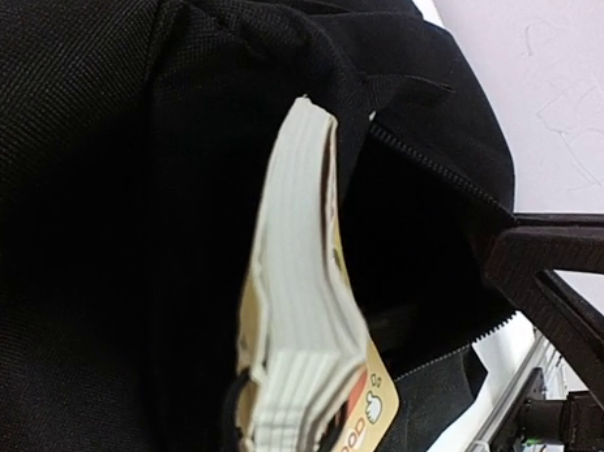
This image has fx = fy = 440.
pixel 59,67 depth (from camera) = 9.2 cm
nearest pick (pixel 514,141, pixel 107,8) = pixel 107,8
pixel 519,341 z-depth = 58.5 cm
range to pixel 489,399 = 49.3 cm
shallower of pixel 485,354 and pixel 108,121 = pixel 108,121
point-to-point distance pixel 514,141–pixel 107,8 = 64.2 cm
